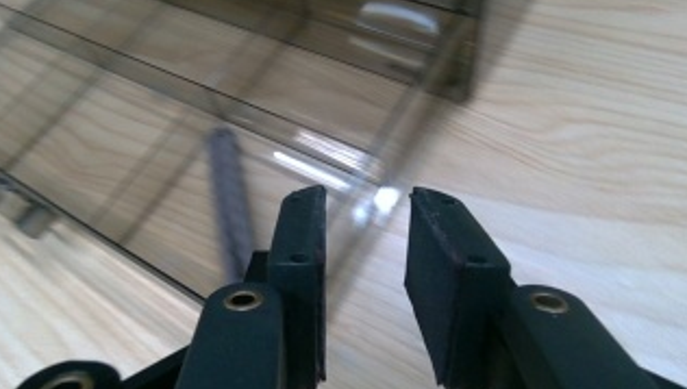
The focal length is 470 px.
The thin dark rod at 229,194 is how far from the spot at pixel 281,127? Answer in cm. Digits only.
3.8
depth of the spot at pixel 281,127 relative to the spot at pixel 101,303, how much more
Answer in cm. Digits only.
3.1
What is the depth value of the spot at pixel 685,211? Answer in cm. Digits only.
14.9
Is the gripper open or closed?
The gripper is open, with a gap between its two fingers.
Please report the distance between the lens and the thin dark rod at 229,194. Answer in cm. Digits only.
16.3
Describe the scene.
Two black gripper fingers point over a light wood-grain surface. Beyond them is a transparent box-like drawer or tray with a dark grey stick-shaped object in it, and the background is somewhat blurry.
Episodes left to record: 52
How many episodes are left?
There are 52 episodes left to record.
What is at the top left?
It is a clear, see-through box-like drawer or tray.
